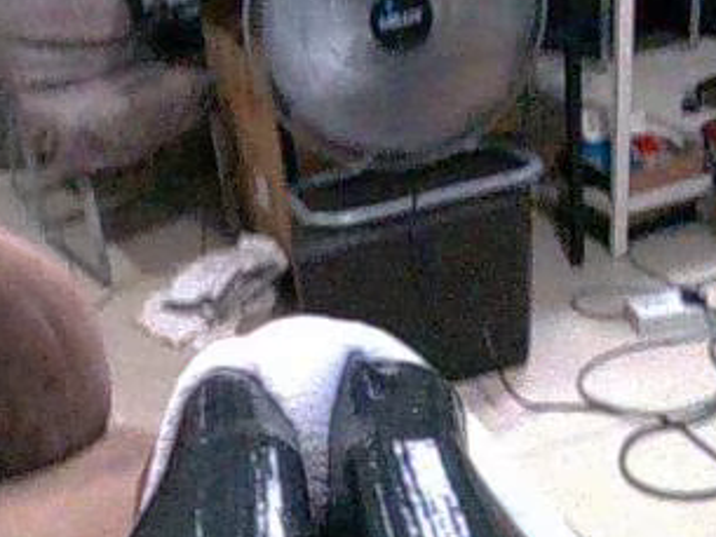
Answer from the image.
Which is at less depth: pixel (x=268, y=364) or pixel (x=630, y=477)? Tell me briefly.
Pixel (x=268, y=364) is nearer.
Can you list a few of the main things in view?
Black bin, round silver fan, chair, cables, crumpled cloth
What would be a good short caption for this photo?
Gripper reaching into a cluttered room
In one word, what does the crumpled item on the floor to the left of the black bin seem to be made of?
Fabric
